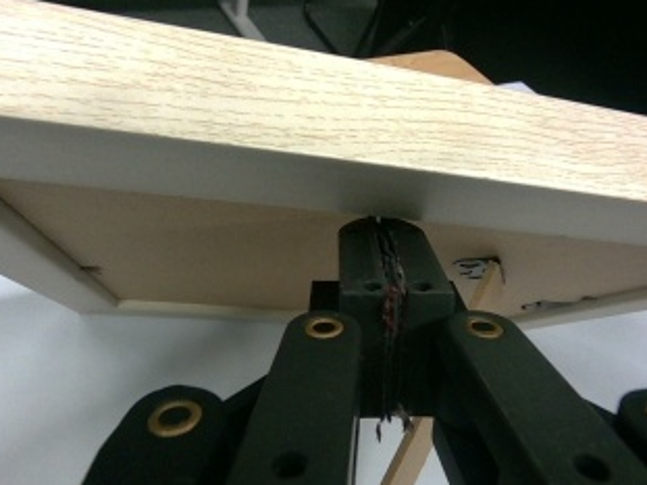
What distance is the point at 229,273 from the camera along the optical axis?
0.188 metres

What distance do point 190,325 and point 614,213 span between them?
8.28 inches

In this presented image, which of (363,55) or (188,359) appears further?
(363,55)

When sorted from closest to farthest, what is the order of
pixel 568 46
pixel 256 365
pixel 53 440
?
1. pixel 53 440
2. pixel 256 365
3. pixel 568 46

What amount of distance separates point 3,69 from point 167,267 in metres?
0.119

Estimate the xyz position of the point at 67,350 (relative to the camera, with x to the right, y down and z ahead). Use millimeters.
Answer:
(-125, 53, 222)

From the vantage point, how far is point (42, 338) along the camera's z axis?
0.224m

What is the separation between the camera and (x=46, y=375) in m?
0.213

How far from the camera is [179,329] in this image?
0.241m

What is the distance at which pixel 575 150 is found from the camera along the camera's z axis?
0.083 m

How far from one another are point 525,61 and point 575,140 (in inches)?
55.14

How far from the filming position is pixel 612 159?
0.273 feet

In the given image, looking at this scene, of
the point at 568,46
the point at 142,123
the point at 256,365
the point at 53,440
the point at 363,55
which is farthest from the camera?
the point at 363,55

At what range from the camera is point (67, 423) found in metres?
0.203

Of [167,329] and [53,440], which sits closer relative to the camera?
[53,440]

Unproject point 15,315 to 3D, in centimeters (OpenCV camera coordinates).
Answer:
(-15.4, 3.6, 22.8)

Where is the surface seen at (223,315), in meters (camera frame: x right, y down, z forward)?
(-0.054, 0.039, 0.244)

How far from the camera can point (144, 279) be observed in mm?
193

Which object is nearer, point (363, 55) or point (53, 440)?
point (53, 440)

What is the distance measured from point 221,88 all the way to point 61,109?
0.075 feet

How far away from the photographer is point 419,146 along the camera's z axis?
7.6 cm

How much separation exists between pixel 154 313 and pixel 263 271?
0.086 meters

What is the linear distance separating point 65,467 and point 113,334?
0.206 feet
